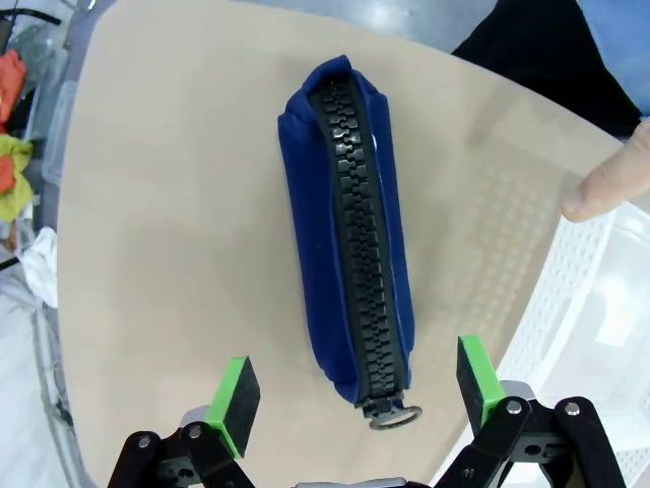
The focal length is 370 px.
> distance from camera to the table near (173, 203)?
26.9 cm
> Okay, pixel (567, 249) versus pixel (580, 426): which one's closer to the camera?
pixel (580, 426)
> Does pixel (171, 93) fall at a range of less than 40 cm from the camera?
yep
